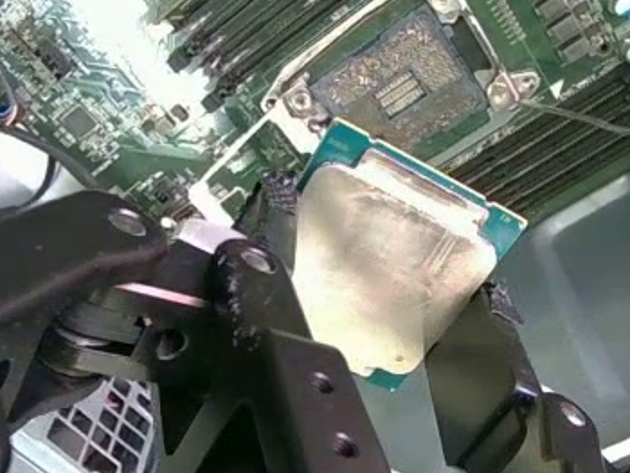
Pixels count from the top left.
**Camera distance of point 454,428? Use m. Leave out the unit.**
0.133

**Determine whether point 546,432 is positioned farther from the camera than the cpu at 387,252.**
No

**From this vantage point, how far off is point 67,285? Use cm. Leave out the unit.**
8.8

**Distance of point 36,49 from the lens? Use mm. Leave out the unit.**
309

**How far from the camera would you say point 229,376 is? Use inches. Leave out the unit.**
3.7

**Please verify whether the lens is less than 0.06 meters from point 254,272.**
No

